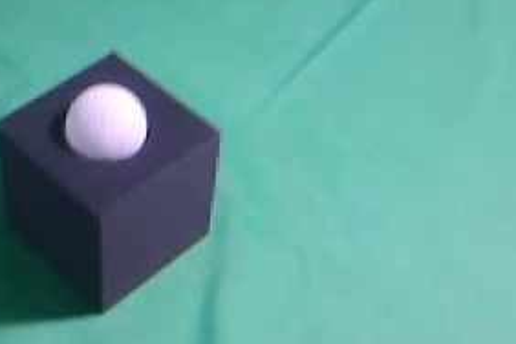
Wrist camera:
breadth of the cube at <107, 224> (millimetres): 115
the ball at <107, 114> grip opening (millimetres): 39
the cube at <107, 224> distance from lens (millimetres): 424
